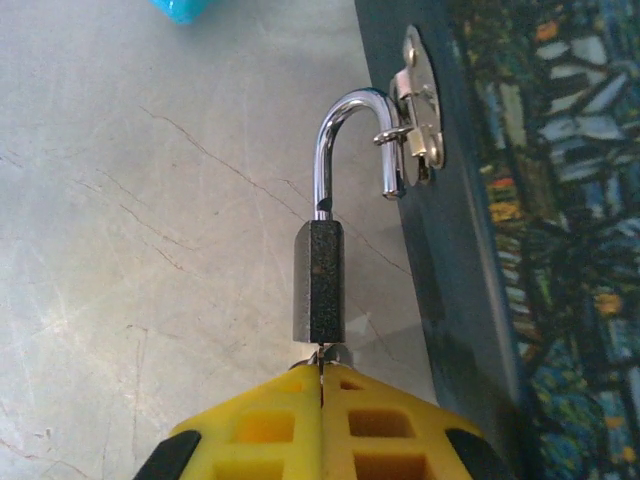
> The point at (46, 119) or the point at (340, 425), which one's closer?
A: the point at (340, 425)
B: the point at (46, 119)
A
> Is it the point at (381, 111) or the point at (30, 401) that's farther from the camera?
A: the point at (381, 111)
B: the point at (30, 401)
B
> How far do you reckon the point at (237, 241) is from the point at (66, 396)?
A: 6.6in
B: 14.2in
C: 3.1in
D: 30.6in
C
> Find the depth of the point at (237, 241).
A: 10.0in
B: 20.2in
C: 5.0in
C
> Determine whether the point at (88, 334) is located at a distance greater than 9.9in from the camera.
A: Yes
B: No
B
> What's the depth to the point at (66, 396)?
A: 10.9in
B: 7.5in
C: 5.1in
D: 3.5in
C
> What distance separates the point at (88, 334) from the point at (46, 119)?
A: 5.1in
B: 2.9in
B
